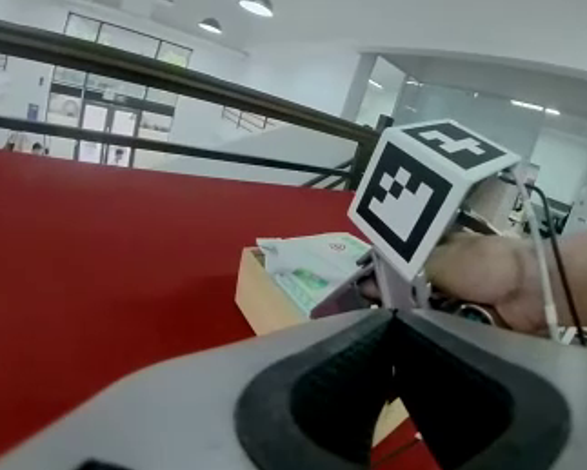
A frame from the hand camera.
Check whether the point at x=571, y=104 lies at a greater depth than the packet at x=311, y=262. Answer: yes
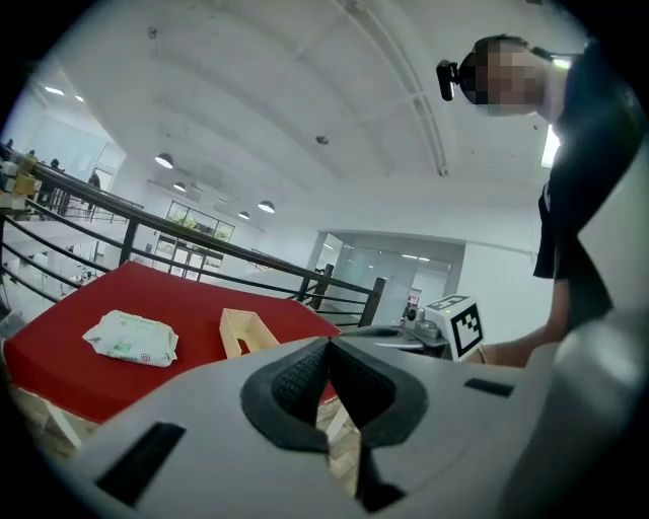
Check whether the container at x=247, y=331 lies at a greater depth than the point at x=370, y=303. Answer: no
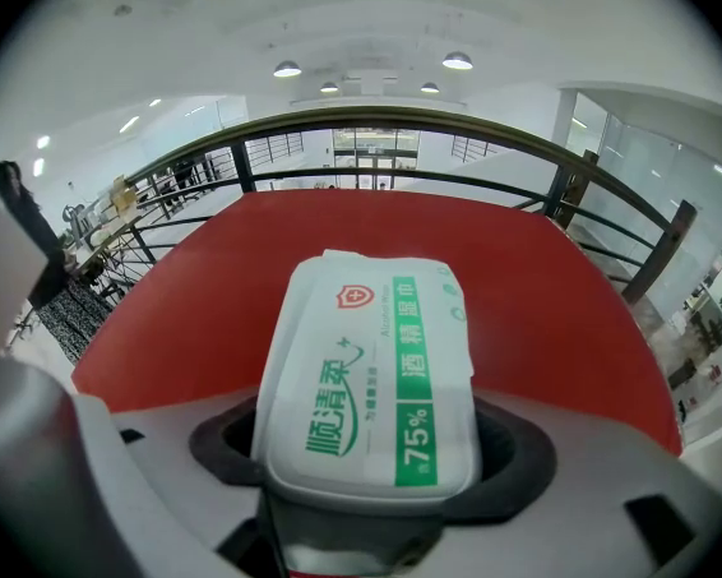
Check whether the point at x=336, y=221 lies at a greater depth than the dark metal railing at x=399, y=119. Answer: no
